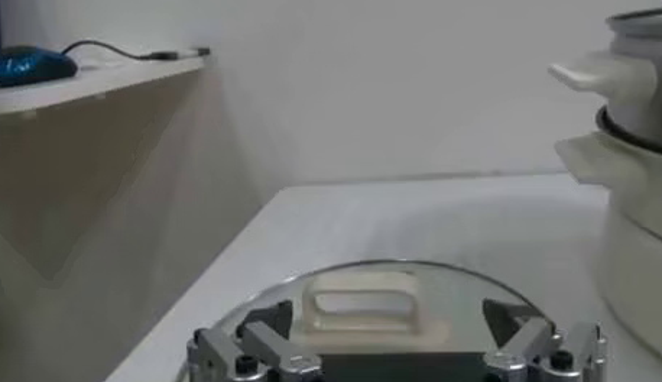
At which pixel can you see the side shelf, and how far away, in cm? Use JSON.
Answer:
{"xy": [44, 90], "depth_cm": 47.0}

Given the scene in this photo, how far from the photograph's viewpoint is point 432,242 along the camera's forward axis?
0.51 meters

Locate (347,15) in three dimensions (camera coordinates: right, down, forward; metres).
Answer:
(0.024, -0.242, 0.657)

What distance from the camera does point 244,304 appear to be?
1.483 ft

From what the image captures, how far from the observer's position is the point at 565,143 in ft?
1.14

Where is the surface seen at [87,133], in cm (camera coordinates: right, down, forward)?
(-40.0, -9.4, 81.1)

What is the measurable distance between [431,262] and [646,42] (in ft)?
0.87

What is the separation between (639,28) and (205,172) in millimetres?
648

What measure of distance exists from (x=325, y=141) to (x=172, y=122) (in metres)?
0.25

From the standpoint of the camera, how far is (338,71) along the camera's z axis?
0.69 metres

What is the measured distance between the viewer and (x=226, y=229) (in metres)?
0.81

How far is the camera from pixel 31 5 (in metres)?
0.77

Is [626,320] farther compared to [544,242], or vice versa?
[544,242]

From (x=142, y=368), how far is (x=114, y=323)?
61.7cm

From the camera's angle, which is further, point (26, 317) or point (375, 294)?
point (26, 317)

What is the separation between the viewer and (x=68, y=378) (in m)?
1.02

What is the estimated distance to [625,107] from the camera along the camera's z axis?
0.30 metres

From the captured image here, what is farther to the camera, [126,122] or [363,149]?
[126,122]
